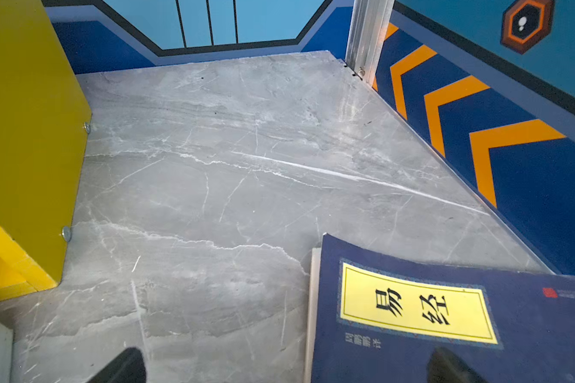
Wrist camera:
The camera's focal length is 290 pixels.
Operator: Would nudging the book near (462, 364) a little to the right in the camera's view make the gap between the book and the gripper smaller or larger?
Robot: larger
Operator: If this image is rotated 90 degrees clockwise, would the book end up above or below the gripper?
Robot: below
